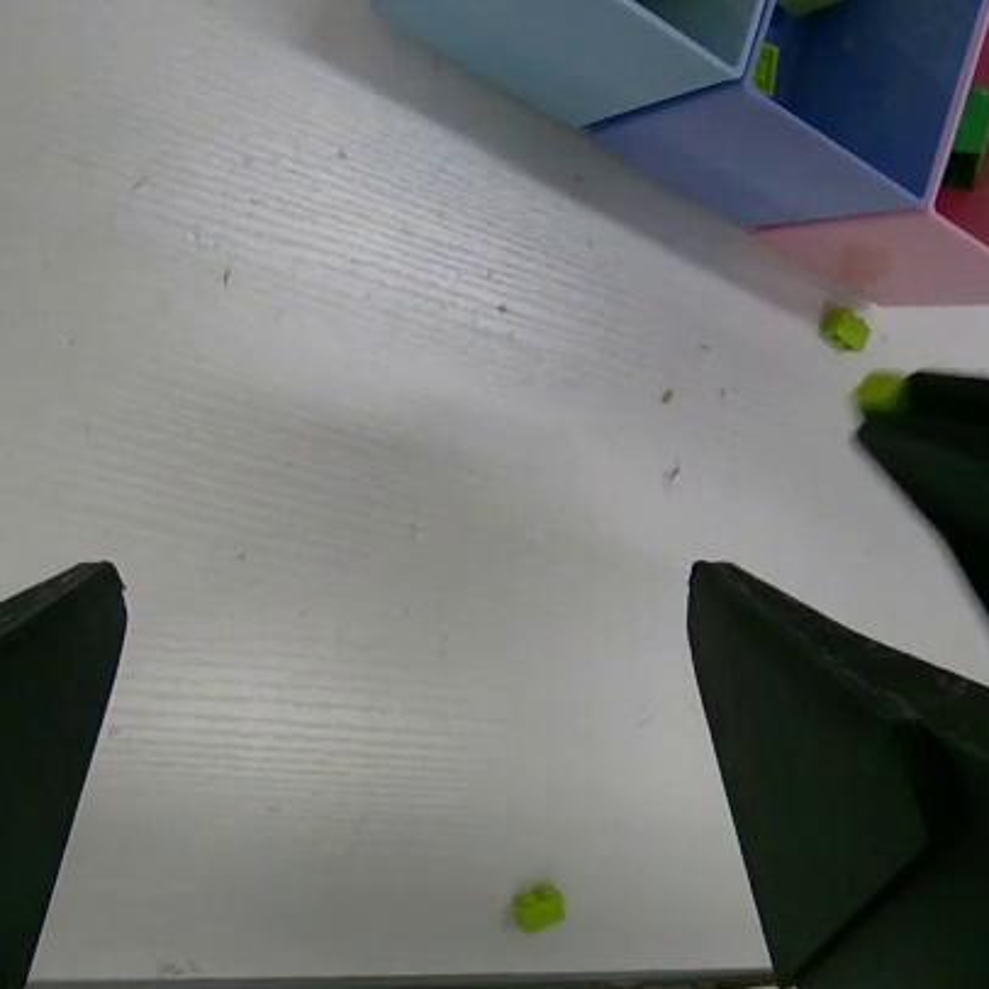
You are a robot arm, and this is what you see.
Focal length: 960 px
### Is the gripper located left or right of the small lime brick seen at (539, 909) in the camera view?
left

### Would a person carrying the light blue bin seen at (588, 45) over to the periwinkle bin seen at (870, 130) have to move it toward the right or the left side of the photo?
right

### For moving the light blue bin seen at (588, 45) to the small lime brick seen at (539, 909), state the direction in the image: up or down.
down

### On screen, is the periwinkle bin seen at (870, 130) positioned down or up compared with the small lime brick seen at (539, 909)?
up

